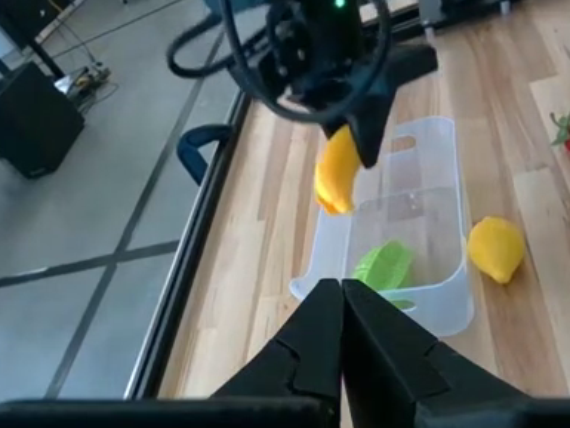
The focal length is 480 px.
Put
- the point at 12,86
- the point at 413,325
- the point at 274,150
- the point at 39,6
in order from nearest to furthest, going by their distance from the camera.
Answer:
the point at 413,325, the point at 274,150, the point at 12,86, the point at 39,6

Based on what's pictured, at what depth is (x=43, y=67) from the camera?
4.128 meters

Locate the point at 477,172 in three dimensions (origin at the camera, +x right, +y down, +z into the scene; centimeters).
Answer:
(19.9, -4.3, 48.7)

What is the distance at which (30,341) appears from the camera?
217.6cm

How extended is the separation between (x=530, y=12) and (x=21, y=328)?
2400 millimetres

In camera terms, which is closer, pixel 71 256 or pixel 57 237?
pixel 71 256

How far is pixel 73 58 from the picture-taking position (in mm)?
4803

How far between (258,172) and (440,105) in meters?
0.255

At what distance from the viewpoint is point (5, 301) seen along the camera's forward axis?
2.508m

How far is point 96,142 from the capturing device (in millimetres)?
3491

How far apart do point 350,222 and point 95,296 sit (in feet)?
6.397

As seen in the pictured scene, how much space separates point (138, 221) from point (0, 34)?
2.214 m

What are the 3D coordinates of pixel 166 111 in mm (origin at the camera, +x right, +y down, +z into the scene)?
(-814, -705, 3354)

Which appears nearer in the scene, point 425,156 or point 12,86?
point 425,156

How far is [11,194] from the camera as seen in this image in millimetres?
3456

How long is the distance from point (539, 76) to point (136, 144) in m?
2.935

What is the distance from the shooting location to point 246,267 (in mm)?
545

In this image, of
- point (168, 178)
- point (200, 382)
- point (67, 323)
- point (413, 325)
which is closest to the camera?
point (413, 325)

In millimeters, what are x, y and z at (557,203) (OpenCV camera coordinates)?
(244, -9, 417)

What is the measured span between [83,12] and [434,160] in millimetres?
6214

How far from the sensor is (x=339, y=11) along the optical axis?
1.083 ft

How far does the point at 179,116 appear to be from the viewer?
10.492ft

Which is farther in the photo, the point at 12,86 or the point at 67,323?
the point at 12,86
